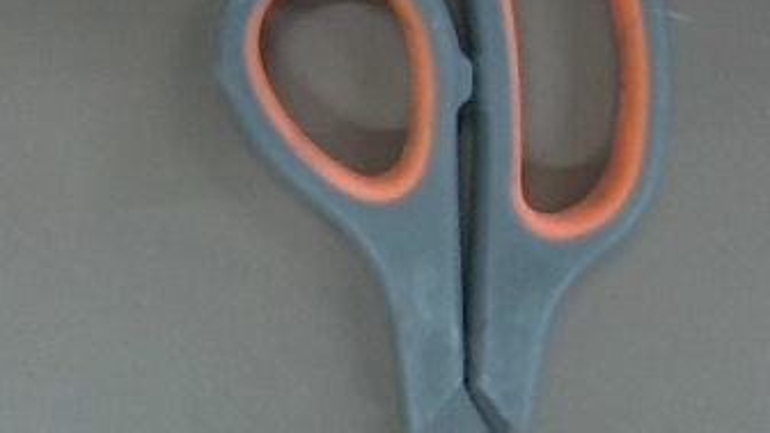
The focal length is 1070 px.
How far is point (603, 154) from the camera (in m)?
0.196
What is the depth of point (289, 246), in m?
0.192
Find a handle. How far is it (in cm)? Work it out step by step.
Position in the image: (532, 250)
Opposite edges: (477, 138), (662, 130)
Size in pixels = sqrt((662 - 477)^2 + (138 - 130)^2) = 185 px
Real size: about 3.5 cm
Depth = focal length * real size / size in pixels = 1070 * 3.5 / 185 = 20.2 cm
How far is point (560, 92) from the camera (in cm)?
19.3
